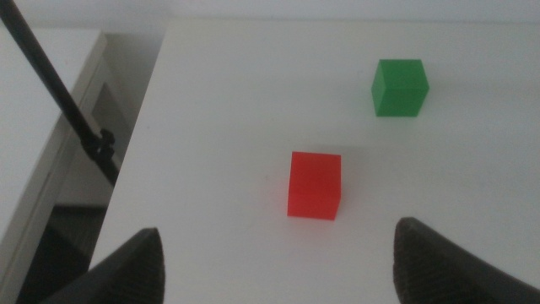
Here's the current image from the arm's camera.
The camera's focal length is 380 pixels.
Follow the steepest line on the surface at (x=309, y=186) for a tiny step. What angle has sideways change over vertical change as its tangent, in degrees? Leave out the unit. 88
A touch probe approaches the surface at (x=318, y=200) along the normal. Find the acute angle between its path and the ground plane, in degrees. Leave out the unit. 2
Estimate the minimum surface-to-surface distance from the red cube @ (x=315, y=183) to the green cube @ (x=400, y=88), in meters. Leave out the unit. 0.108
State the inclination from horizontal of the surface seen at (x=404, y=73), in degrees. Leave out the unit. 1
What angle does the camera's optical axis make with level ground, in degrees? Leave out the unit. 55
